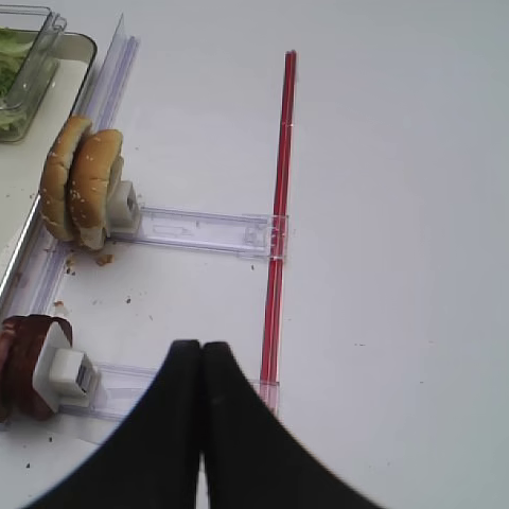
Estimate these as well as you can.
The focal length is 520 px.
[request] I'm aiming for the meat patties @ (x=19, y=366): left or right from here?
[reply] left
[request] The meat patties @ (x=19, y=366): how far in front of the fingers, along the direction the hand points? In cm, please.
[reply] 13.0 cm
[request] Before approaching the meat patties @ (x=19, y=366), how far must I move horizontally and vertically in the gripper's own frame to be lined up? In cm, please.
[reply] left by 9.7 cm; down by 9.8 cm
